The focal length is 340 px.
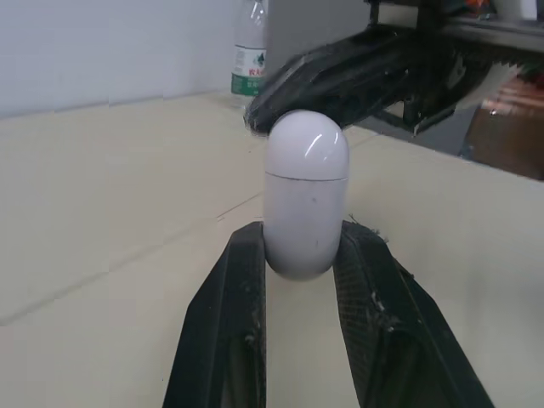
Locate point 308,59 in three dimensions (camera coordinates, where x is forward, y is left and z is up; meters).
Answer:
(0.106, -0.012, 0.046)

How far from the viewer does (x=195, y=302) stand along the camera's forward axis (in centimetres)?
6.6

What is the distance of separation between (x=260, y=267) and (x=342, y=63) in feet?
0.24

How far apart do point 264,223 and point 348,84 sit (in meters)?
0.05

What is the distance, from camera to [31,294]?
8.57 inches

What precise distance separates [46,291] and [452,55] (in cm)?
26.7

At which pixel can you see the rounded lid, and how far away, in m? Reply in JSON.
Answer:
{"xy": [307, 144], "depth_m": 0.079}

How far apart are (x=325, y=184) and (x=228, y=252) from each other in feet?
0.09

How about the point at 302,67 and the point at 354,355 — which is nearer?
the point at 354,355

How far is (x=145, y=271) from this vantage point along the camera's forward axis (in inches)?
9.94

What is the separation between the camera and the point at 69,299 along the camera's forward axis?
0.22 metres

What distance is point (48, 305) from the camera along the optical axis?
0.21 metres

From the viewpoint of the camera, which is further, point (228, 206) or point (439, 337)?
point (228, 206)

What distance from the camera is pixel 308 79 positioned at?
100 millimetres

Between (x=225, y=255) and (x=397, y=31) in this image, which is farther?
(x=397, y=31)

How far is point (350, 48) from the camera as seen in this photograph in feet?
0.38

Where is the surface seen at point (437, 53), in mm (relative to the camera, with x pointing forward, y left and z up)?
(127, -63, 58)

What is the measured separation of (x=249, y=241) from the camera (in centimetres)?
7.9
